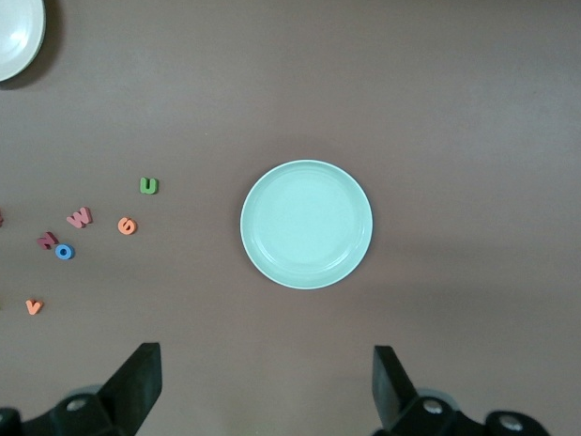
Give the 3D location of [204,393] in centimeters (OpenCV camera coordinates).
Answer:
(-15.1, 30.7, 63.2)

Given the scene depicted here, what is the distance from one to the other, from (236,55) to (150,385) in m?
0.489

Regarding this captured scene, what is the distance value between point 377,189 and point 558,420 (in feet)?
1.733

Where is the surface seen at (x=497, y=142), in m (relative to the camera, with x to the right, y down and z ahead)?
(0.313, -0.114, 0.541)

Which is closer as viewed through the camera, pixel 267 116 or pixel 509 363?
pixel 267 116

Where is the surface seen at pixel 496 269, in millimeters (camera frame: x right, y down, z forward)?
(332, 83, 579)

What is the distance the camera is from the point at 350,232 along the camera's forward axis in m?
0.562

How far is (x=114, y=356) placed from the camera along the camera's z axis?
2.040ft

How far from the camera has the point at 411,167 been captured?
55.1cm

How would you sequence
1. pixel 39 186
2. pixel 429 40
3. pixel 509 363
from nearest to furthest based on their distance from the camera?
pixel 429 40, pixel 39 186, pixel 509 363

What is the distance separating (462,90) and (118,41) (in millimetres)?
505

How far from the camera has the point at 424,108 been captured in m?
0.535

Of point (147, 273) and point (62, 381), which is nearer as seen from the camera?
point (147, 273)

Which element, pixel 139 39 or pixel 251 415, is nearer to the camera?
pixel 139 39

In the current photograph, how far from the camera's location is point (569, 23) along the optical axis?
20.06 inches

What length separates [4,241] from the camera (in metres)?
0.585

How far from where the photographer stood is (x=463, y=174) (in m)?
0.551

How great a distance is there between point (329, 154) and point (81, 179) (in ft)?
1.268

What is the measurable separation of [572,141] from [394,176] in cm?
27.1

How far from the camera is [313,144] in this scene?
1.796 feet

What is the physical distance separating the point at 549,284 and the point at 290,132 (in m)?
0.486

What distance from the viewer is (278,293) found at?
0.594 meters

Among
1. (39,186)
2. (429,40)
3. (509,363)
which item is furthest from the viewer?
(509,363)
